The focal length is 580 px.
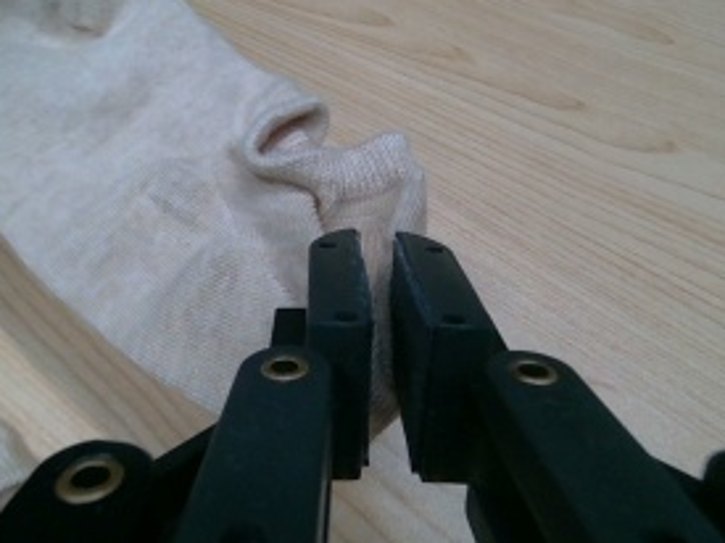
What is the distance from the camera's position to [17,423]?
0.458 feet

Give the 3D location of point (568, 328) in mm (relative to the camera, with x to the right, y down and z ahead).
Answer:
(56, 15, 160)

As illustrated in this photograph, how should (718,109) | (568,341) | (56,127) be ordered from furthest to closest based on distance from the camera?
(718,109)
(568,341)
(56,127)

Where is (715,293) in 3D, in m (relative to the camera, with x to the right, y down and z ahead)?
(0.100, 0.006, 0.168)

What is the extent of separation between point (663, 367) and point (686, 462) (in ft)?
0.08

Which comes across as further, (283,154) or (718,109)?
(718,109)

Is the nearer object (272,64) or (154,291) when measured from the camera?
(154,291)

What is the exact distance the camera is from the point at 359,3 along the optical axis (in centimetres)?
24.1

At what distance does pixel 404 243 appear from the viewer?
0.328 ft

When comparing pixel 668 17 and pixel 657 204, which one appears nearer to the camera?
pixel 657 204

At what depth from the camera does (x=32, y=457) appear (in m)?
0.14

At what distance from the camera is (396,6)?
240mm

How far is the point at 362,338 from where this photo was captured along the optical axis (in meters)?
0.08

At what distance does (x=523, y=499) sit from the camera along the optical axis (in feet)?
0.21

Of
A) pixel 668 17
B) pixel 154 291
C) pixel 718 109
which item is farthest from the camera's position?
pixel 668 17

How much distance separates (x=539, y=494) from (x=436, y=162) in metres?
0.15

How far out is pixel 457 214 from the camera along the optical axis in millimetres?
180

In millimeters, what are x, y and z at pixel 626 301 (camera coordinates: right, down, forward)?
(74, 8, 165)

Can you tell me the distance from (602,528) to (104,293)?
0.299 ft

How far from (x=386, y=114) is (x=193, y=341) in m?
0.13

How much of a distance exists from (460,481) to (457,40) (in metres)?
0.19

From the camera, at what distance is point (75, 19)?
0.15 metres

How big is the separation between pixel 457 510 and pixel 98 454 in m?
0.09
